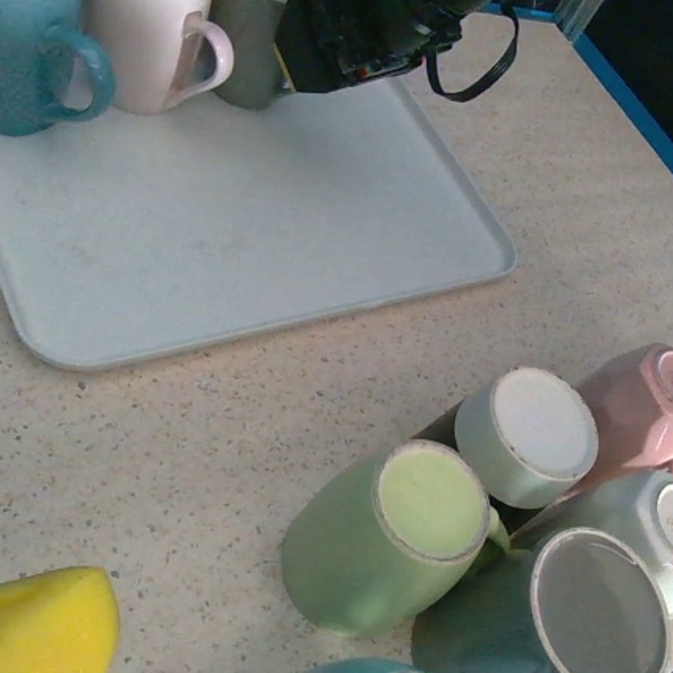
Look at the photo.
- Poking the light blue mug @ (7, 51) so it moves away from the image's vertical centre line: left or right side? Return JSON.
- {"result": "right"}
- Which side of the dark grey mug @ (555, 632) is its near side to the gripper, left or right, as the camera sees it? Return JSON.
- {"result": "left"}
- In an image editor, if I drag the dark grey mug @ (555, 632) horizontally until it overlaps the gripper, which direction, right or left, do I drag? Return JSON.
- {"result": "left"}
- For an arm entering from the right edge of the camera's view, which of the light blue mug @ (7, 51) or the green mug @ (403, 522) is first in line? Return JSON.
- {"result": "the green mug"}
